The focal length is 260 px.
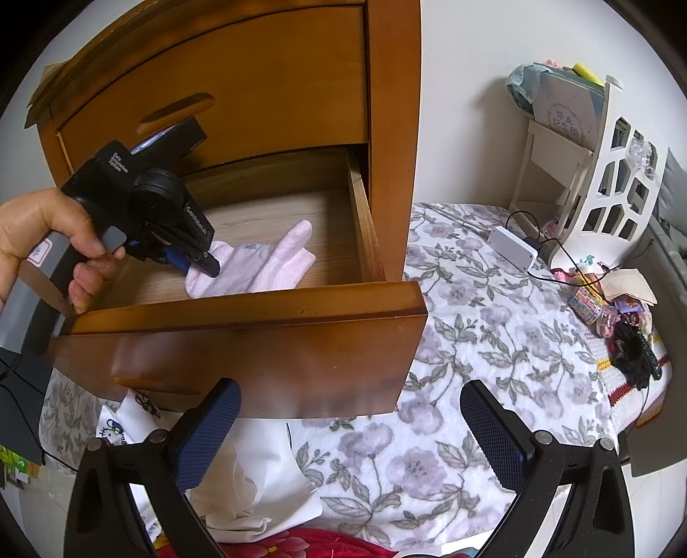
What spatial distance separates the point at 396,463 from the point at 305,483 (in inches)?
4.49

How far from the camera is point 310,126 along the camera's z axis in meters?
0.205

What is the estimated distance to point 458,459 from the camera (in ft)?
0.902

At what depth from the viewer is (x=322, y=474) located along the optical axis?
27.7 cm

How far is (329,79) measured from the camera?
0.169 metres

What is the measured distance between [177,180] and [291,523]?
298 millimetres

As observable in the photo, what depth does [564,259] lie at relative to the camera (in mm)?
455

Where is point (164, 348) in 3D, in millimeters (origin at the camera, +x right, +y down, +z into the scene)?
(-96, 24, 112)

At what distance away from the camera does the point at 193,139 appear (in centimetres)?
14.9

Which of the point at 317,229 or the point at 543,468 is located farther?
the point at 317,229

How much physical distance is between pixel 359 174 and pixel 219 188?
9.09 inches

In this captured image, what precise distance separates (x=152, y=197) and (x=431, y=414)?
37.4cm

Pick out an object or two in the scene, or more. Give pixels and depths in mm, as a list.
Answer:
- pull-out wooden drawer (369, 241): 182 mm

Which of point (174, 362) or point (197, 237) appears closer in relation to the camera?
point (174, 362)

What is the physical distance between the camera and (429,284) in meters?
0.459

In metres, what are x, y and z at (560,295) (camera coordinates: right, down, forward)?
(0.456, -0.015, 0.428)

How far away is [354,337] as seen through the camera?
0.362 feet

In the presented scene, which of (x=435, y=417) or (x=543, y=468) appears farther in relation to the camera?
(x=435, y=417)
